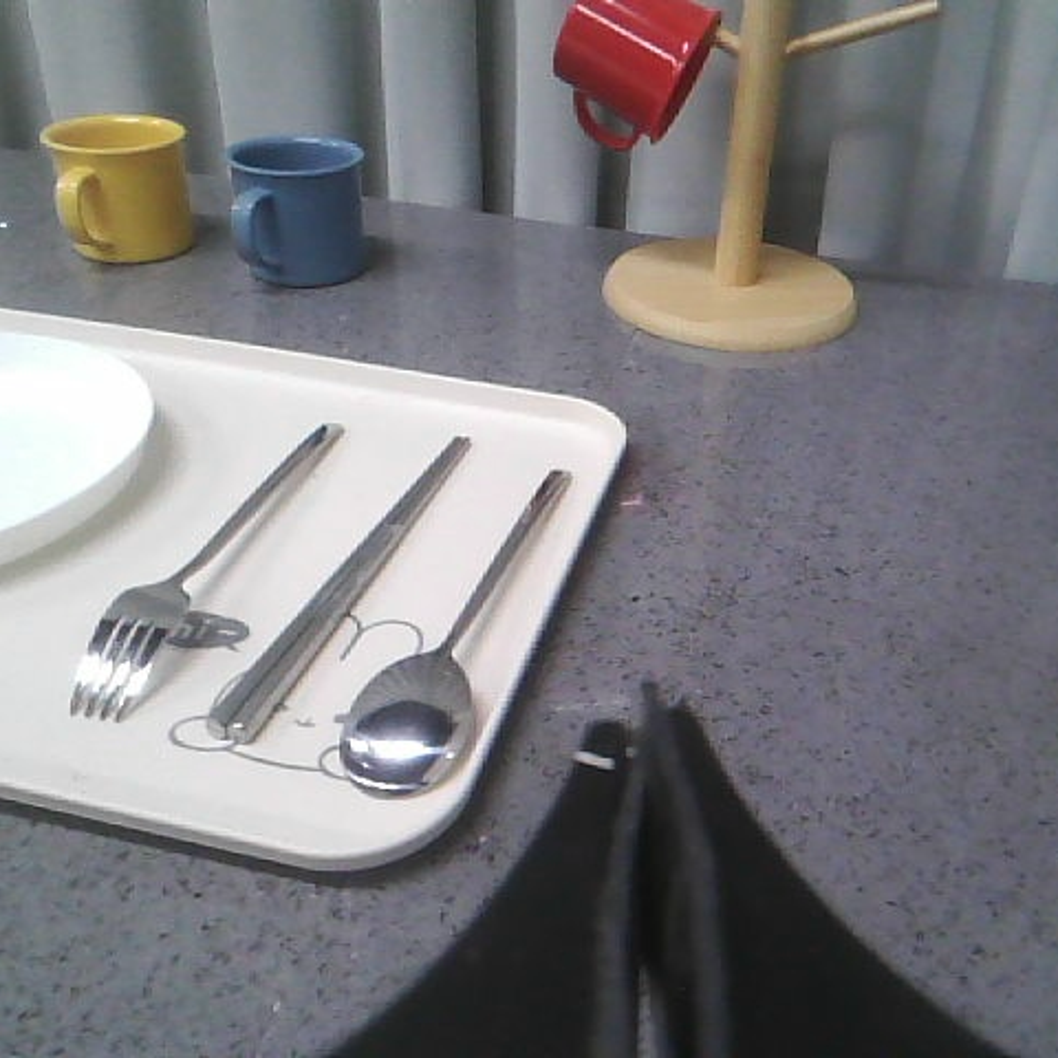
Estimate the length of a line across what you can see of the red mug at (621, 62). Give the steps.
Real span ≈ 7.4 cm
Edges: (558, 37), (689, 89)
Span in pixels = √((689 − 558)² + (89 − 37)²) = 141 px
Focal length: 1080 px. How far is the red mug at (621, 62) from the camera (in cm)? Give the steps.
Depth = focal length × real span ÷ span in pixels = 1080 × 7.4 ÷ 141 = 56.7 cm
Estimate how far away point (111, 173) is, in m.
0.60
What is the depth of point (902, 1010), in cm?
6.4
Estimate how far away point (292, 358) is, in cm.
51.9
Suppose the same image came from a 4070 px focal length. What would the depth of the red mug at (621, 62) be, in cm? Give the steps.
Depth = focal length × real span ÷ span in pixels = 4070 × 7.4 ÷ 141 = 213.6 cm
